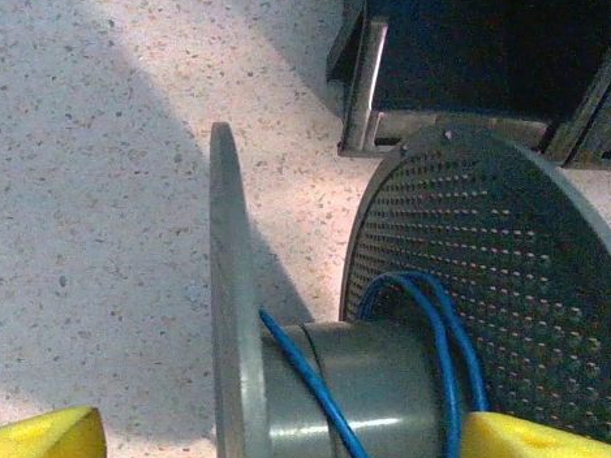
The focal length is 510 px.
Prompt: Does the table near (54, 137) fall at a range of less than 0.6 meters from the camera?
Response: Yep.

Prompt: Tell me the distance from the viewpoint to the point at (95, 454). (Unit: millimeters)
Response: Roughly 88 millimeters.

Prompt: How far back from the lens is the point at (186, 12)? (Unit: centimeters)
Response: Roughly 28.3 centimeters.

